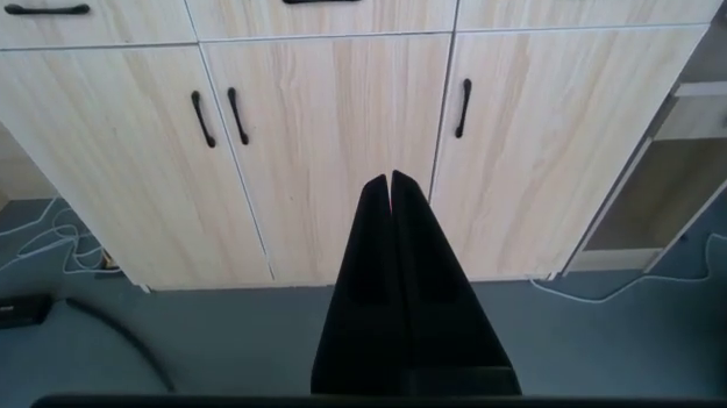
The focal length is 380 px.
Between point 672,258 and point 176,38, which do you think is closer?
point 176,38

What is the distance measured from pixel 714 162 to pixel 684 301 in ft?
1.694

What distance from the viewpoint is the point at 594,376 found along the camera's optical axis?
1.102 meters

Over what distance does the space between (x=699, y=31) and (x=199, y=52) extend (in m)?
0.903

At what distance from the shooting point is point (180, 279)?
1.245 m

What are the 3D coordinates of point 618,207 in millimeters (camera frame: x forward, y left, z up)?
(1103, -744, -11)

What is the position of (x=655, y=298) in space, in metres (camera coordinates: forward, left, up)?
(1.242, -0.961, -0.311)

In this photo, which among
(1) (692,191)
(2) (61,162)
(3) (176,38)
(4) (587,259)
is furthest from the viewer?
(4) (587,259)

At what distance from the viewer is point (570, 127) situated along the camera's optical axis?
0.837 meters

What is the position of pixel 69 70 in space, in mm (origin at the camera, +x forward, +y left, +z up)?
(690, 536, 244)

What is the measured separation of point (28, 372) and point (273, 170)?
98.2cm

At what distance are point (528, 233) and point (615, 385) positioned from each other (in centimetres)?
49.6

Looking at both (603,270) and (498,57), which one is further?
(603,270)

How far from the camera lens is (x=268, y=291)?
48.24 inches

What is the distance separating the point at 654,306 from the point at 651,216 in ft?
1.015

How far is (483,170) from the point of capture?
36.50 inches

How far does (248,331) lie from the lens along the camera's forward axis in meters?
1.150

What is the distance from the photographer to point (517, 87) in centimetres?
75.9

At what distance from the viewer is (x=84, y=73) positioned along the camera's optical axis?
27.43 inches

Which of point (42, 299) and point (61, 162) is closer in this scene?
point (61, 162)

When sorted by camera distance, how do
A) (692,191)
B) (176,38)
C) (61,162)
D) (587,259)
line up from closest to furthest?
(176,38) < (61,162) < (692,191) < (587,259)

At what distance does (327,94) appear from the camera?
749 mm

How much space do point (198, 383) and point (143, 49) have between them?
2.885 feet
